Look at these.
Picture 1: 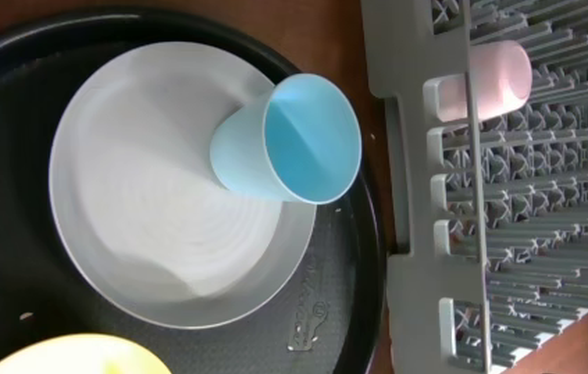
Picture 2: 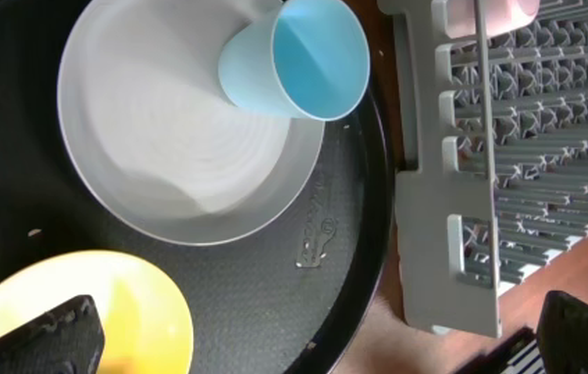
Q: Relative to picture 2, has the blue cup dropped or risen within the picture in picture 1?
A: Dropped
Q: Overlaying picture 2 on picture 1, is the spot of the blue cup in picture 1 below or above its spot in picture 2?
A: Below
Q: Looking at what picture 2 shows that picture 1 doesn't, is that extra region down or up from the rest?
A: Down
